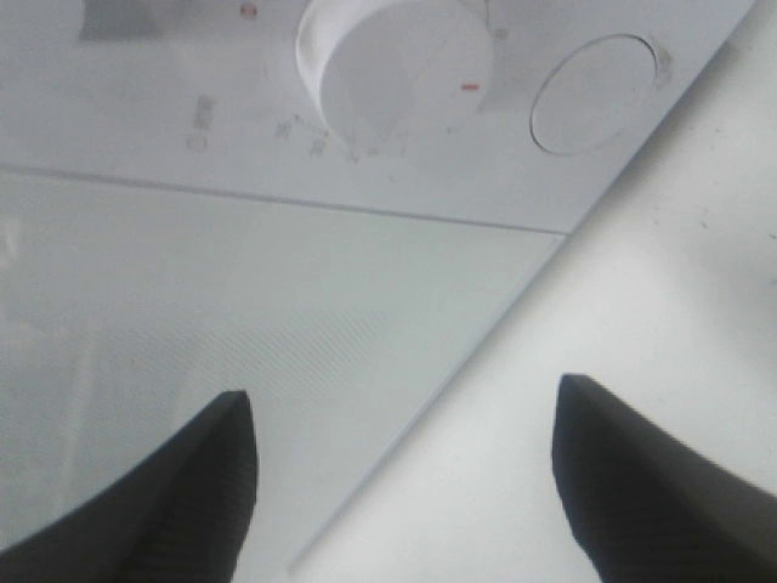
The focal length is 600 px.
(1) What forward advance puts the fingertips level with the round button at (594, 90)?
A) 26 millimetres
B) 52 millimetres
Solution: B
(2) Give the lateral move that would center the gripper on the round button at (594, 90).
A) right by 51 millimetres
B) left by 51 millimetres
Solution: A
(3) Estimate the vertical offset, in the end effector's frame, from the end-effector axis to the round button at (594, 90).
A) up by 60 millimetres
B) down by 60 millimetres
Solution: A
